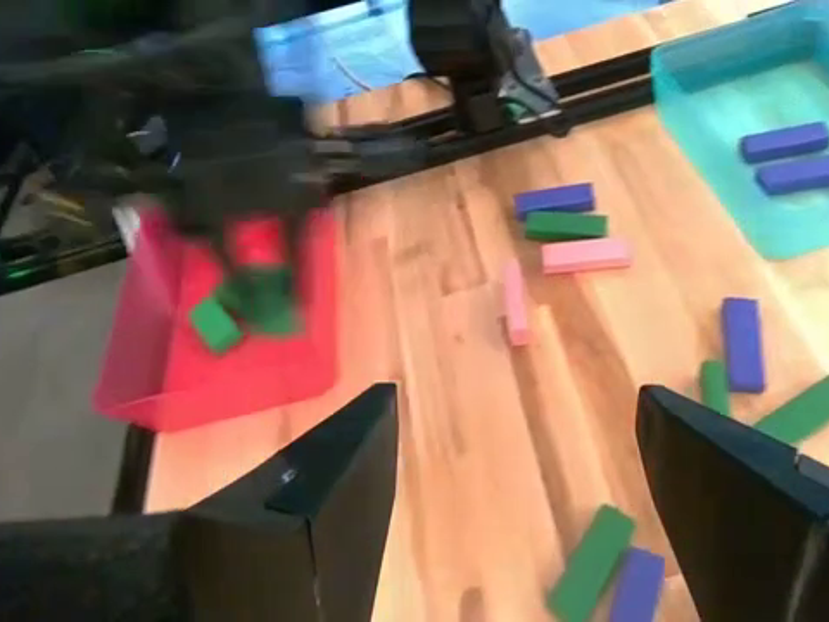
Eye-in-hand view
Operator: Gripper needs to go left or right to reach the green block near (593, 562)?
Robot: right
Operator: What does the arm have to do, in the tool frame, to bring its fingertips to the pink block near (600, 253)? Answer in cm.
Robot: 9.1 centimeters to the right, 6.9 centimeters down, 38.5 centimeters forward
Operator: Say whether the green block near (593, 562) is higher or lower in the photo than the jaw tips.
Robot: lower
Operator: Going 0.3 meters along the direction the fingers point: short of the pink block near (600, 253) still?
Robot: yes
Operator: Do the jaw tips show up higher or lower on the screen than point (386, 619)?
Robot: higher
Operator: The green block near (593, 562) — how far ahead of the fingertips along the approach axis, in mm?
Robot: roughly 178 millimeters
